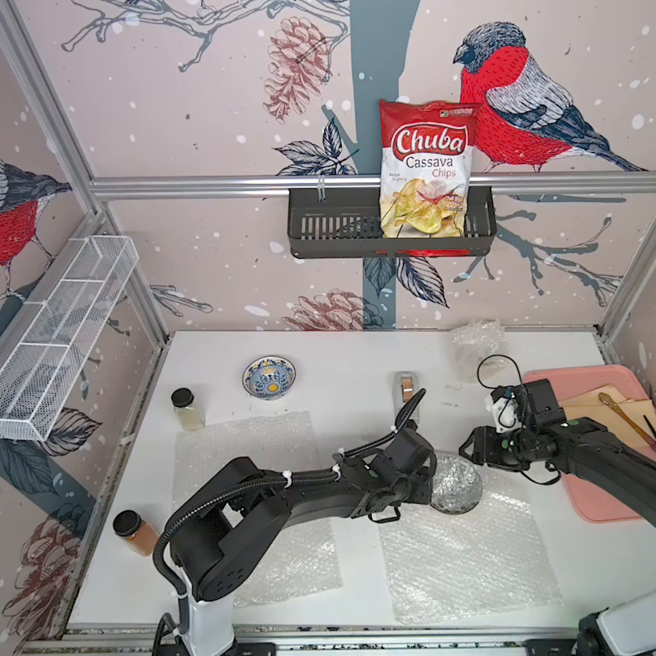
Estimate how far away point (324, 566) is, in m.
0.850
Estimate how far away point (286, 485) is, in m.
0.529
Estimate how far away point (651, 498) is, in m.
0.511
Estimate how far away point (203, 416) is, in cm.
106.2
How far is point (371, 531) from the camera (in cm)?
89.0
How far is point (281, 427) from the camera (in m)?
1.041
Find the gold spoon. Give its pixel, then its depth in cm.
(603, 396), 107.9 cm
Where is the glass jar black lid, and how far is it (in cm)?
(190, 420), 102.1 cm
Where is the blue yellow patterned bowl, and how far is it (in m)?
(266, 377), 1.119 m
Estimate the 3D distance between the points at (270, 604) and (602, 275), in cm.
105.0
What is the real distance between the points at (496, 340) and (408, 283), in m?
0.259
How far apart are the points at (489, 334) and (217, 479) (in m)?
0.778
